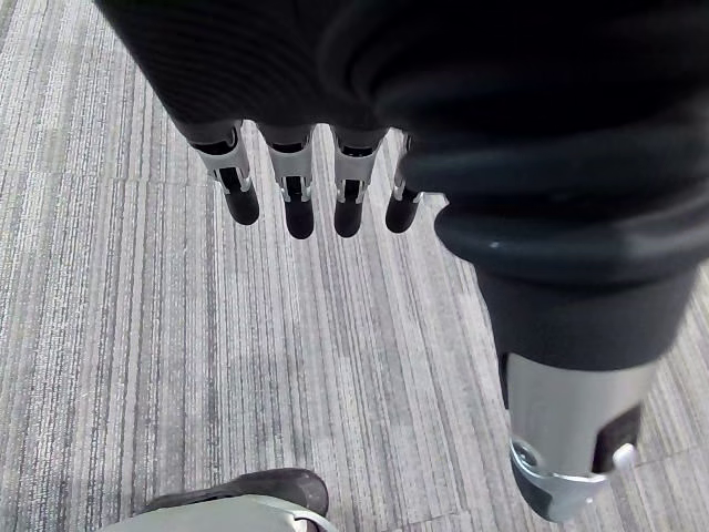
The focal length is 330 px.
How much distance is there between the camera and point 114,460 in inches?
12.99

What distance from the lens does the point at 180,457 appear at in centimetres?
34.7

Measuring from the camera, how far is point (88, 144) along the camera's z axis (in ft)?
1.394

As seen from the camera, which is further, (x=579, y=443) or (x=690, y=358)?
(x=690, y=358)

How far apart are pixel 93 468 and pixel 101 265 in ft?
0.690

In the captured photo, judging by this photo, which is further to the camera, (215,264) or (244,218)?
(215,264)

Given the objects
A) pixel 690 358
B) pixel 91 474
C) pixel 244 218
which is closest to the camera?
pixel 244 218

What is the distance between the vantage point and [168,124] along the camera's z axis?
1.552 feet

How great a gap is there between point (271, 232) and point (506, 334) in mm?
433

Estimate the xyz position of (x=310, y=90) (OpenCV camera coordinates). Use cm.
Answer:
(-1.0, -3.5, 6.4)

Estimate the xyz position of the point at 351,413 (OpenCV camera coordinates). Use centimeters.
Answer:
(-1.6, 16.9, 41.6)

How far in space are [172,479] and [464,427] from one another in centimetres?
35.0

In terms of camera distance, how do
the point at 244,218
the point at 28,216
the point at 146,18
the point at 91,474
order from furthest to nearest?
the point at 28,216 > the point at 91,474 > the point at 244,218 > the point at 146,18

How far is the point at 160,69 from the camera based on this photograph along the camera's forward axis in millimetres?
62

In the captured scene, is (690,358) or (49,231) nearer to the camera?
(49,231)

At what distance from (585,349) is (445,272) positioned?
48.5 cm

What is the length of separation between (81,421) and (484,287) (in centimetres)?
42.8

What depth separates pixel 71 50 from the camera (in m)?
0.461

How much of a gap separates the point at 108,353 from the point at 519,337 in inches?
16.73

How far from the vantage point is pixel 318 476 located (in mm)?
382

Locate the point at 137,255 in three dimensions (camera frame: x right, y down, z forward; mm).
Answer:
(-269, -26, 402)

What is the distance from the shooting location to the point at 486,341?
1.698 feet

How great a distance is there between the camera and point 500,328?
72 mm
